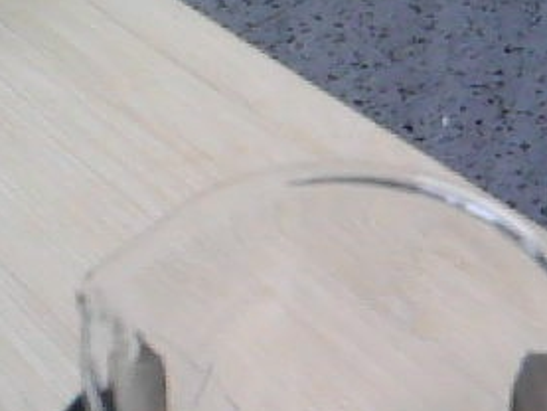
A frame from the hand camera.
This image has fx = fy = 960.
From the look of it, the spot at pixel (324, 200) is 11 centimeters from the camera.
Checking the spot at pixel (91, 327) against the spot at pixel (492, 58), the farther from the camera turns out to be the spot at pixel (492, 58).
The distance between the camera and the spot at pixel (249, 56) comes out to 23 centimeters.
The 3D distance between the spot at pixel (91, 327) and the spot at pixel (492, 58) comes to 17 centimeters.
From the viewpoint of this photo, the spot at pixel (514, 117) is 23 centimeters away.
The distance between the camera and the spot at pixel (202, 66) comes out to 22 centimeters.
Measured point to point, the spot at pixel (224, 34) and the spot at pixel (514, 117) are 7 centimeters apart.
The picture puts the spot at pixel (224, 34) at a depth of 23 centimeters.
